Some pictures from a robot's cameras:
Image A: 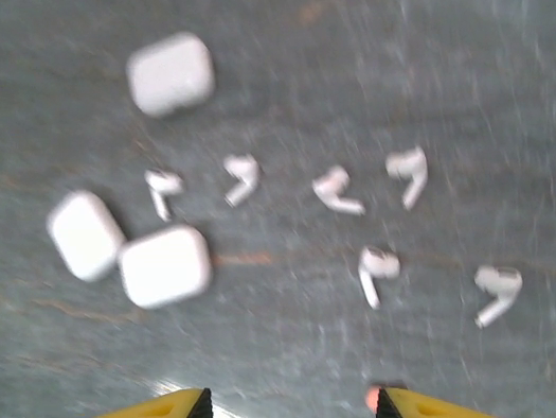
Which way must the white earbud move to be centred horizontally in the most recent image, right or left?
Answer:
left
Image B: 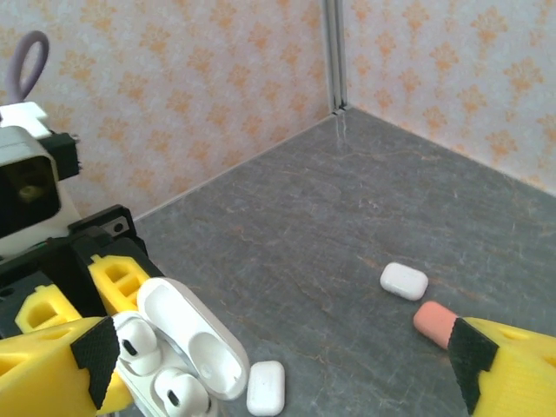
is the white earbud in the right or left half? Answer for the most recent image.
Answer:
left
